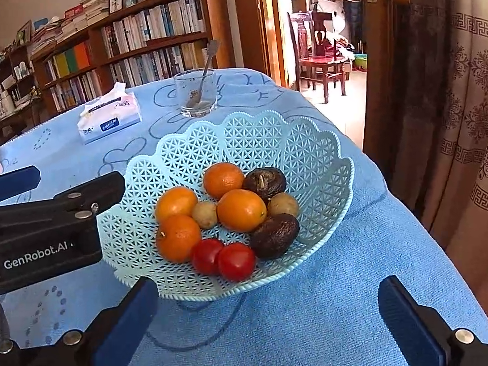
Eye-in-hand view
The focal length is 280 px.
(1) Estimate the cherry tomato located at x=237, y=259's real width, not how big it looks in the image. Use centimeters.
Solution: Just about 2.6 centimeters.
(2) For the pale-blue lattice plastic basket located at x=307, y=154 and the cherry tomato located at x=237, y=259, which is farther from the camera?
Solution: The pale-blue lattice plastic basket, it's more distant.
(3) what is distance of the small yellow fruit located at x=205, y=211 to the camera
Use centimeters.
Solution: Roughly 22.4 centimeters from the viewpoint.
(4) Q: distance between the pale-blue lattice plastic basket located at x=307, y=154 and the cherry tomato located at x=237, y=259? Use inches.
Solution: Somewhere around 4.9 inches.
